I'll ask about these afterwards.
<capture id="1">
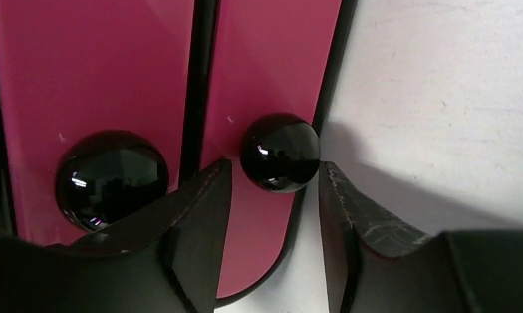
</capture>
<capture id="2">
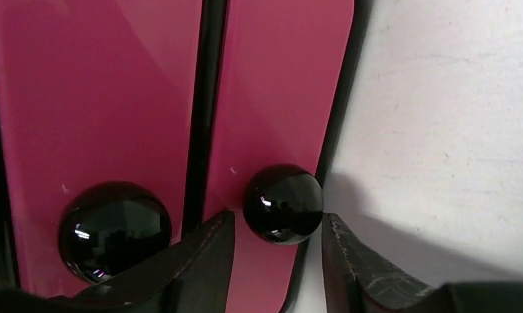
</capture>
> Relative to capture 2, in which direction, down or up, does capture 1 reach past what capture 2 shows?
down
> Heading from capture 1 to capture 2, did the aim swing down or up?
up
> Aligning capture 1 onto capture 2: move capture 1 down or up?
down
